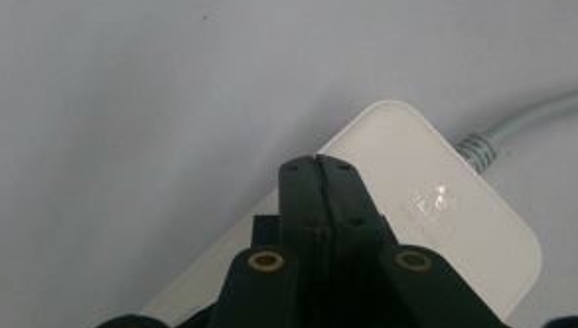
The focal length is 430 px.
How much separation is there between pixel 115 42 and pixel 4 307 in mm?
95

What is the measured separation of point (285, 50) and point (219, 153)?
0.05m

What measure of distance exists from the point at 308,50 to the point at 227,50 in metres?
0.03

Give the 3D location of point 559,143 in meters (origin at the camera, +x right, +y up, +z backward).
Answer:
(0.105, 0.008, -0.170)

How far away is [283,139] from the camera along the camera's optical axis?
154mm

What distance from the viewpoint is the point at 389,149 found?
0.13m

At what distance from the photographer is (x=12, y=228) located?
135 mm

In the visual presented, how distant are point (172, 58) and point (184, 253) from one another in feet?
0.23

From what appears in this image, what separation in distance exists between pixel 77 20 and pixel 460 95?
5.77 inches

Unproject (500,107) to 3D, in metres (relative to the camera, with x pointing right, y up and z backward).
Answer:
(0.082, 0.022, -0.169)

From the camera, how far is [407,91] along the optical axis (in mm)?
165

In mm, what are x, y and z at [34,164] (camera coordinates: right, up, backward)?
(-85, 0, -140)

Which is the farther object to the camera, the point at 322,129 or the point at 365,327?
the point at 322,129

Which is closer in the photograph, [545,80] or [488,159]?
[488,159]

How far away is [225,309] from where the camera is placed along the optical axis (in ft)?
0.20

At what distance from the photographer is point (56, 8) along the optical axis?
15.3cm

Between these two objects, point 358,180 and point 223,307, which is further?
point 358,180

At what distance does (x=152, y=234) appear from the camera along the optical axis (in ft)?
0.46

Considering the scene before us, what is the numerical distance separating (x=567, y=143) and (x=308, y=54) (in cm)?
10.7

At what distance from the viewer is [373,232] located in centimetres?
7.8

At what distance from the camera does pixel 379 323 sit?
2.89 inches

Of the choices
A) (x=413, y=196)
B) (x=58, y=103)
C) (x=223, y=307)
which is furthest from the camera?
(x=58, y=103)

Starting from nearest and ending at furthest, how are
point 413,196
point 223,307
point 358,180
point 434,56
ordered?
1. point 223,307
2. point 358,180
3. point 413,196
4. point 434,56
